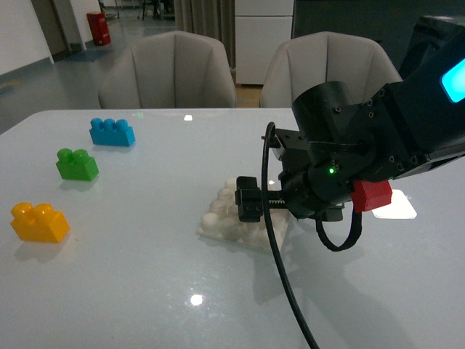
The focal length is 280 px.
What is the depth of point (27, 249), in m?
0.434
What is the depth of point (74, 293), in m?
0.370
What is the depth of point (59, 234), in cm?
43.5
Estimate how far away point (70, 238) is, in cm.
43.2
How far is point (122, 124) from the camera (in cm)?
64.6
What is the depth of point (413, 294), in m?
0.359
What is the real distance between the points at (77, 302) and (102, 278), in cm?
5.6
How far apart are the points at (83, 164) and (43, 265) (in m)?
0.195
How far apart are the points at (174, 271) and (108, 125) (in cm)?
40.9
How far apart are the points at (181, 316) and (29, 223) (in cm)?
26.4
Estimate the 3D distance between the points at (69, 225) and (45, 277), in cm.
7.8
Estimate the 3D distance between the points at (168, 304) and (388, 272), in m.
0.298
